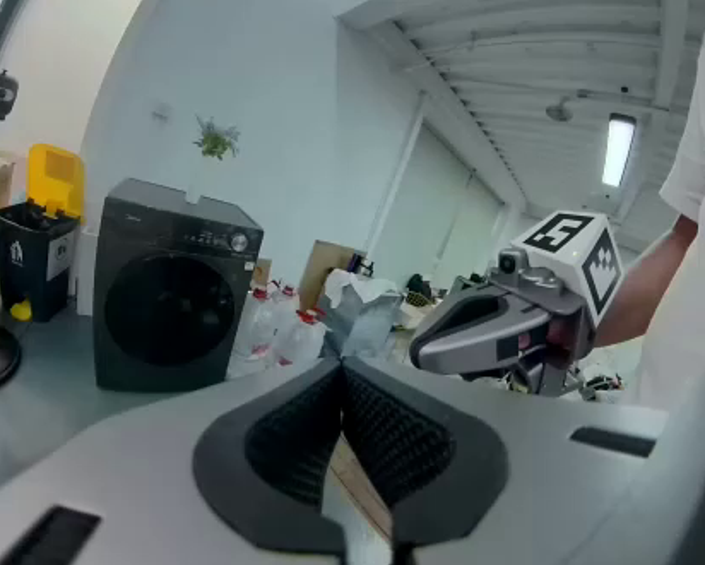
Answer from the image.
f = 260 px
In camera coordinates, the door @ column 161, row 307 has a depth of 0.83 m.
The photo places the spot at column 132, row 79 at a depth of 0.81 m.
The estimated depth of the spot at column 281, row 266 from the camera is 1.97 m.
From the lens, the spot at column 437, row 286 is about 4.21 m away.
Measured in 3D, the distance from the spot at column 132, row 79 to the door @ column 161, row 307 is 1.21 m.
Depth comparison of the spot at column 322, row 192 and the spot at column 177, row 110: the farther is the spot at column 322, row 192.
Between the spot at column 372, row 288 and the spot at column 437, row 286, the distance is 2.55 m.
